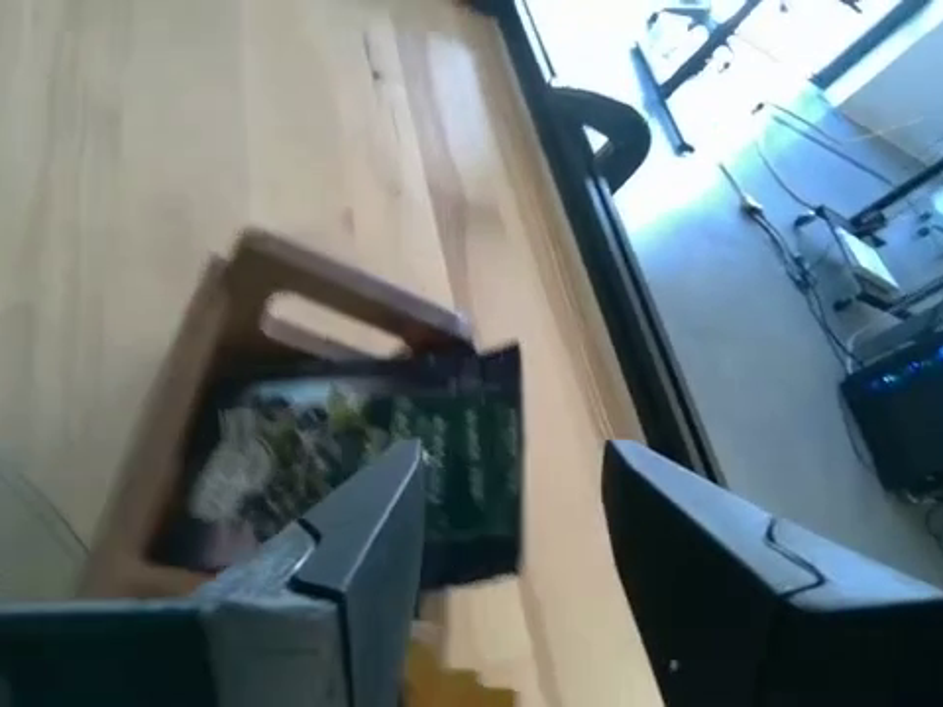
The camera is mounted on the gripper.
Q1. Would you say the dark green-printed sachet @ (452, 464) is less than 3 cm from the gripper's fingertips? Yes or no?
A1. no

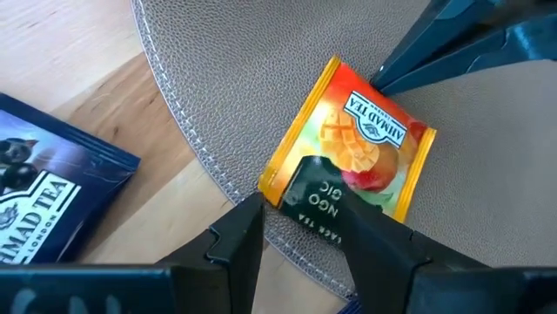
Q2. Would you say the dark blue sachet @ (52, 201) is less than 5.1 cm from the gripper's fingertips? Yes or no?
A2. no

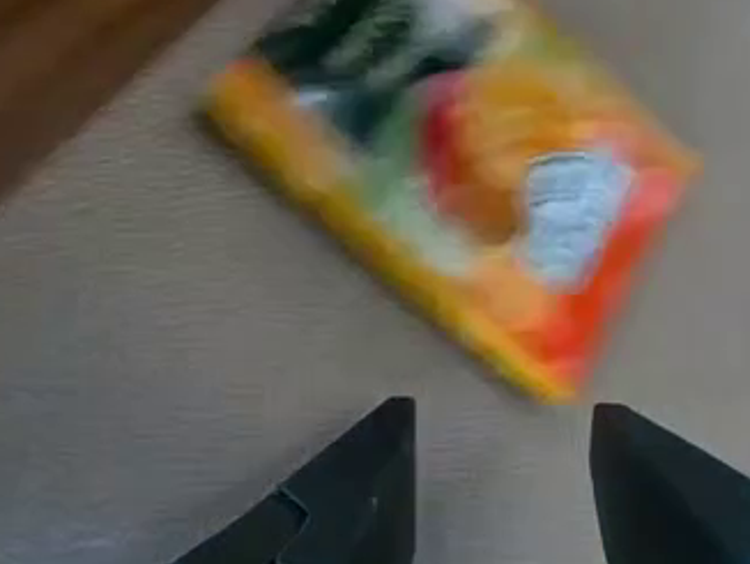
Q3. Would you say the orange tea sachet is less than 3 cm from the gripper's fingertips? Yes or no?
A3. no

